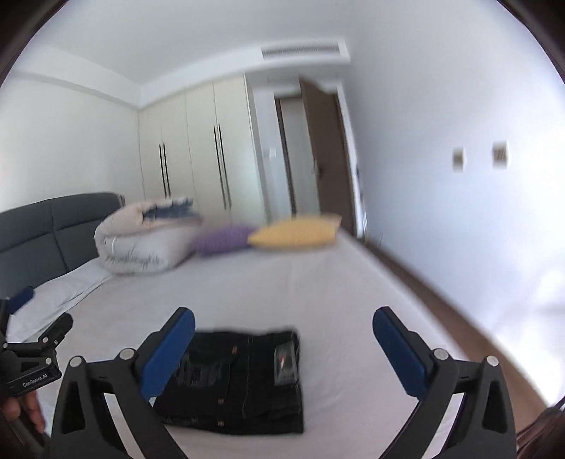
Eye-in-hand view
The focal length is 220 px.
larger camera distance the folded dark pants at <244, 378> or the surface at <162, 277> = The surface at <162, 277>.
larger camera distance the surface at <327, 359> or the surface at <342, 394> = The surface at <327, 359>.
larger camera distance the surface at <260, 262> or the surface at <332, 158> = The surface at <332, 158>.
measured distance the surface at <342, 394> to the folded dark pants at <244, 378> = 6.1 in.
